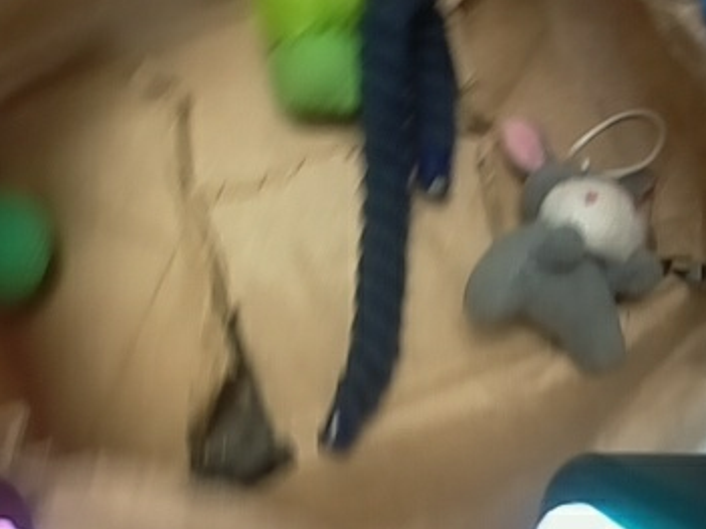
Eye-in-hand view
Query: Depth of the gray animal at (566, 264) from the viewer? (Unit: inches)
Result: about 8.4in
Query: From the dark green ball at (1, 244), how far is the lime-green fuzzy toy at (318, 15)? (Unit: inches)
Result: about 5.4in
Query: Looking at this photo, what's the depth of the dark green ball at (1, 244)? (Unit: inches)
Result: about 8.7in
